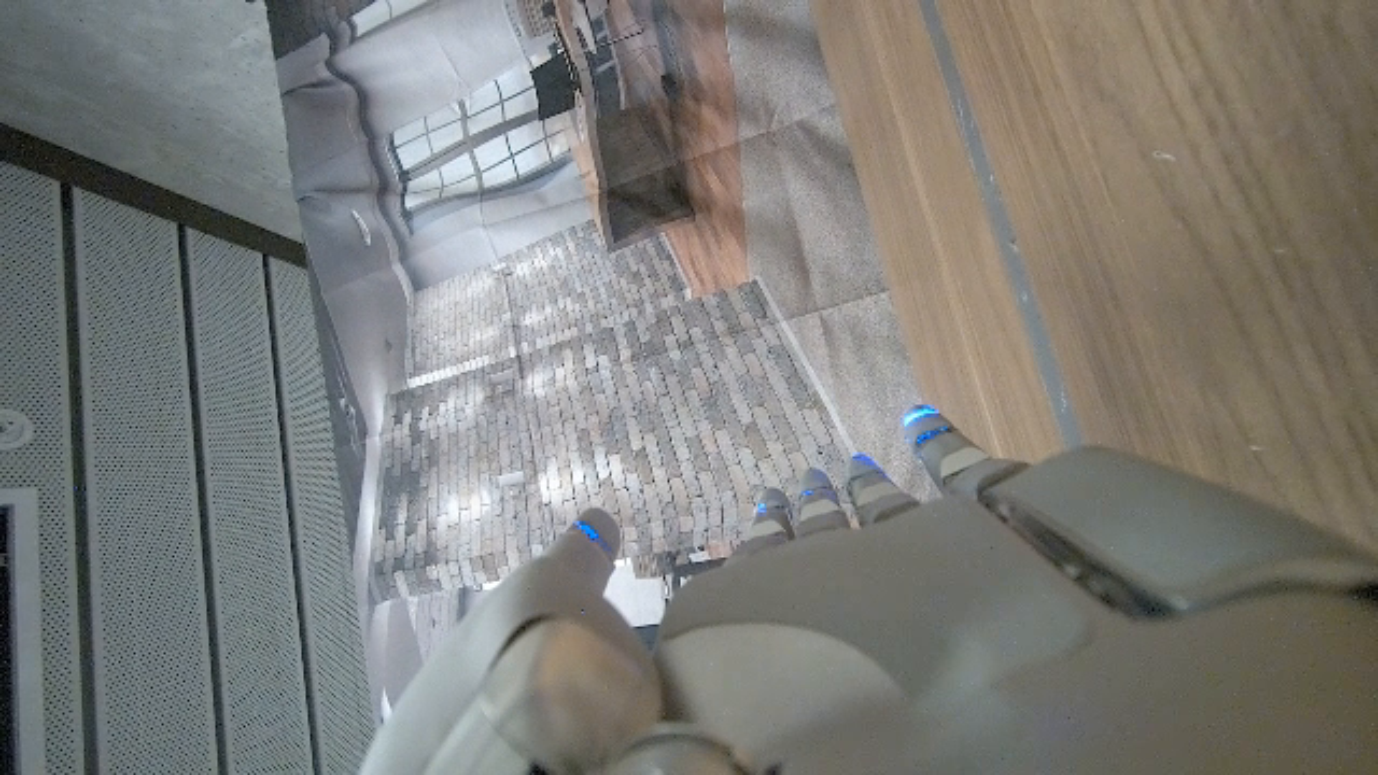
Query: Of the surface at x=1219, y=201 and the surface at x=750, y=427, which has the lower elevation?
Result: The surface at x=1219, y=201 is lower.
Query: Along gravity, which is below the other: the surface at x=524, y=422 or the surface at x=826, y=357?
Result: It's the surface at x=826, y=357.
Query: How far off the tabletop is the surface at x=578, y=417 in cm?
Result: Its height is 39.8 centimeters.
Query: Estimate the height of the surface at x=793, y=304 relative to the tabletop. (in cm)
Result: Its height is 9.7 centimeters.
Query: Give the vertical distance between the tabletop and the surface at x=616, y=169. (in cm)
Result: It's 27.3 centimeters up.
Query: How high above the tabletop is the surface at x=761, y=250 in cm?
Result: It's 11.8 centimeters up.
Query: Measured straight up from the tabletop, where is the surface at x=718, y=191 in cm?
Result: It's 15.1 centimeters up.
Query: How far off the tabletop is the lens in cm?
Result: It's 11.7 centimeters up.
